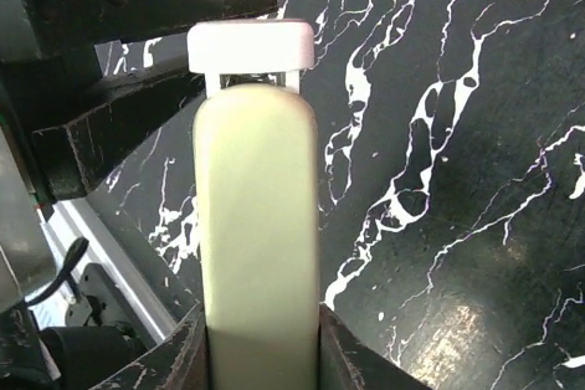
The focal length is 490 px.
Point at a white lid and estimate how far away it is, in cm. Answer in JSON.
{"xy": [240, 46], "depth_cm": 10.4}
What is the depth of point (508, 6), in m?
0.22
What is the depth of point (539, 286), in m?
0.20
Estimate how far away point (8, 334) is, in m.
0.28
